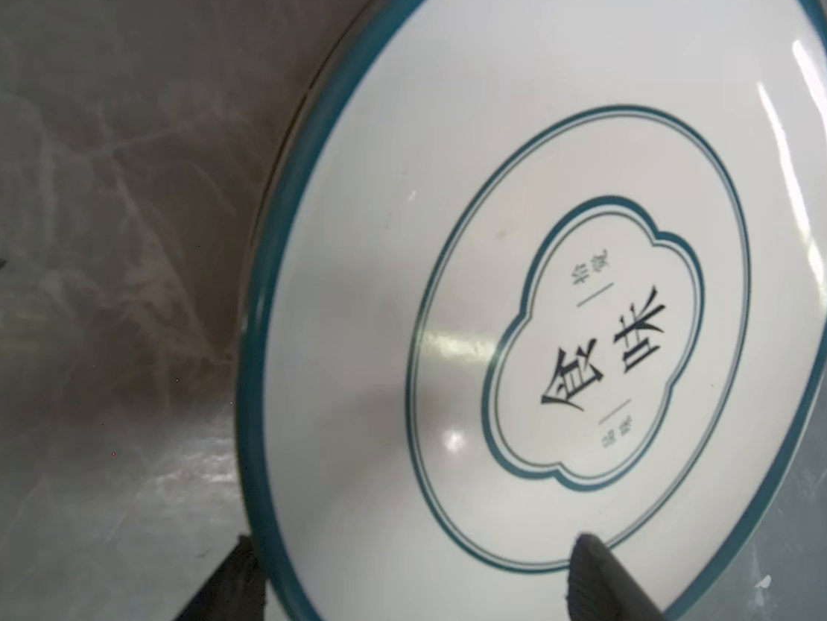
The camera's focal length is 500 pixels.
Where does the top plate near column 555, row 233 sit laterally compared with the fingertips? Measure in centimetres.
3.1 cm to the right.
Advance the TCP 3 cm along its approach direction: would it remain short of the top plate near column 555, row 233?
Yes.
